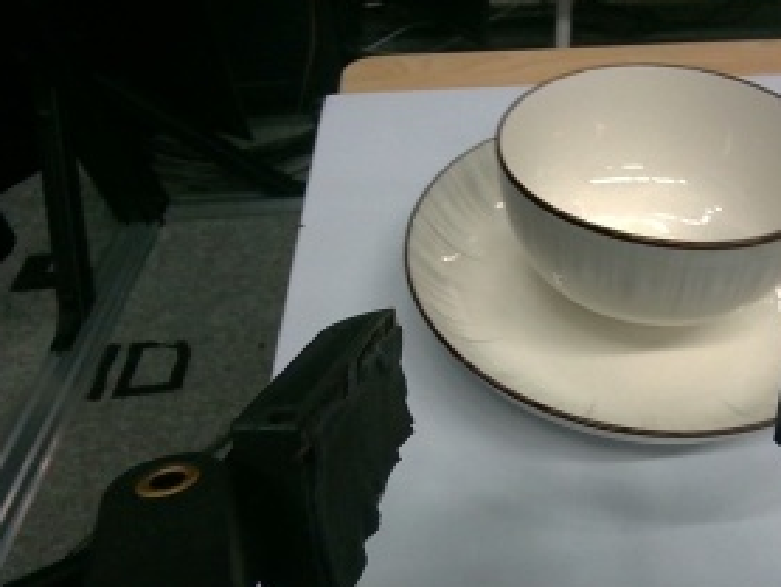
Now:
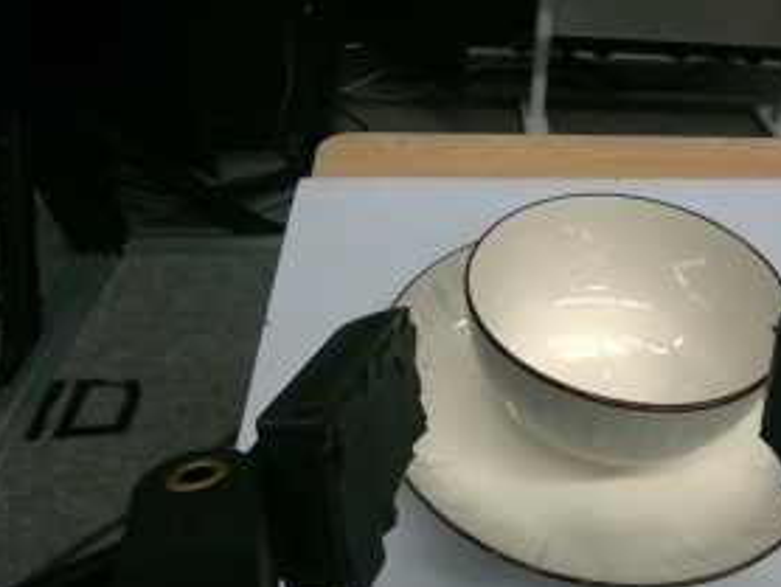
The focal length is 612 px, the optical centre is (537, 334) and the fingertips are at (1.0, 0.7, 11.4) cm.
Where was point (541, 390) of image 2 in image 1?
[578, 237]
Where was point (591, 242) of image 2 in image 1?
[626, 119]
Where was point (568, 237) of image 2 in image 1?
[603, 115]
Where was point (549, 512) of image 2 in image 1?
[594, 381]
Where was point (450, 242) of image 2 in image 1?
[481, 137]
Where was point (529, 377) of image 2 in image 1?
[565, 224]
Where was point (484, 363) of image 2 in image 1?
[520, 229]
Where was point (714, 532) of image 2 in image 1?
[759, 393]
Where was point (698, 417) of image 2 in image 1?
[742, 255]
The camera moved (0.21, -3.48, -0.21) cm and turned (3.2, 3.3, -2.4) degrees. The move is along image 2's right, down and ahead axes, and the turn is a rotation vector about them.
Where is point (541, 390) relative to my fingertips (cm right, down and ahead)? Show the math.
In image 1: (578, 237)
Lens distortion: small
Corrected for the turn = (578, 237) rotated by (-3.2, -3.3, 2.4) degrees = (546, 273)
Disparity in y = 273 − 390 = -117 px
Pixels from centre = 273 − 334 = -61 px
Depth = (focal length × move down − pixels from centre × move ahead) ÷ disparity = (612 × (-3.48) − (-61) × (-0.21)) ÷ (-117) = (-2129.76 − 12.81) ÷ (-117) = -2142.57 ÷ (-117) = 18.3 cm
Right of the camera = (x − centre x) × depth ÷ focal length = (541 − 537) × 18.3 ÷ 612 = 0.1 cm
Down from the camera = (y − centre y) × depth ÷ focal length = (390 − 334) × 18.3 ÷ 612 = 1.7 cm
From the fingertips = (right, down, depth) − fingertips = (0.1, 1.7, 18.3) − (1.0, 0.7, 11.4) = (-0.9, 1.0, 6.9) cm
Would the fingertips close on that exact spot? no
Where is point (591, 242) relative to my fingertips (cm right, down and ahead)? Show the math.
In image 1: (626, 119)
Lens distortion: small
Corrected for the turn = (626, 119) rotated by (-3.2, -3.3, 2.4) degrees = (597, 161)
Disparity in y = 161 − 242 = -81 px
Pixels from centre = 161 − 334 = -173 px
Depth = (focal length × move down − pixels from centre × move ahead) ÷ disparity = (612 × (-3.48) − (-173) × (-0.21)) ÷ (-81) = (-2129.76 − 36.33) ÷ (-81) = -2166.09 ÷ (-81) = 26.7 cm
Right of the camera = (x − centre x) × depth ÷ focal length = (591 − 537) × 26.7 ÷ 612 = 2.4 cm
Down from the camera = (y − centre y) × depth ÷ focal length = (242 − 334) × 26.7 ÷ 612 = -4.0 cm
From the fingertips = (right, down, depth) − fingertips = (2.4, -4.0, 26.7) − (1.0, 0.7, 11.4) = (1.4, -4.7, 15.3) cm
Would the fingertips close on that exact spot? no
